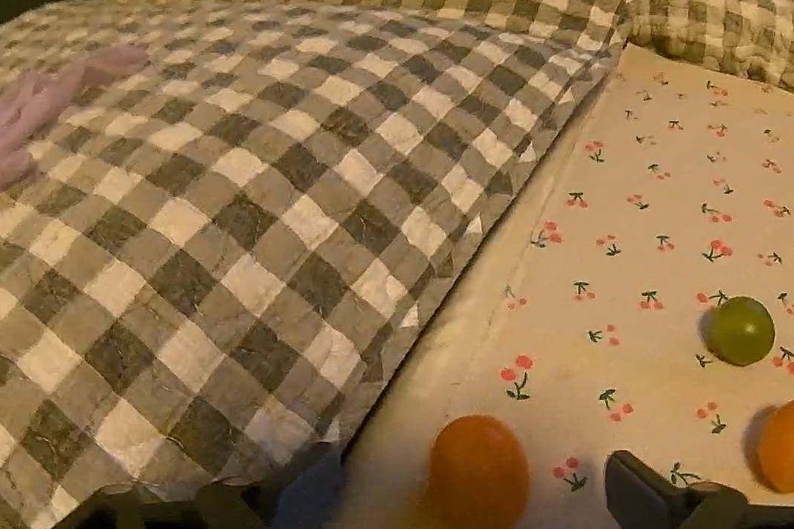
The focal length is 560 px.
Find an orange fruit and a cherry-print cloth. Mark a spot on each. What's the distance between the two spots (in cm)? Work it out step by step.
Orange fruit: pixel (479, 476), depth ~ 15.6 cm
Cherry-print cloth: pixel (675, 206), depth ~ 27.4 cm
Difference in the image plane ~ 15.0 cm
Depth difference = 27.4 - 15.6 = 11.8 cm
Total distance = sqrt(difference in the image plane**2 + depth difference**2) = sqrt(15.0**2 + 11.8**2) = 19.1 cm
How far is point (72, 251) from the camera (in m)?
0.142
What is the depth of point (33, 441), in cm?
11.2
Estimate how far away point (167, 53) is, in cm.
23.4
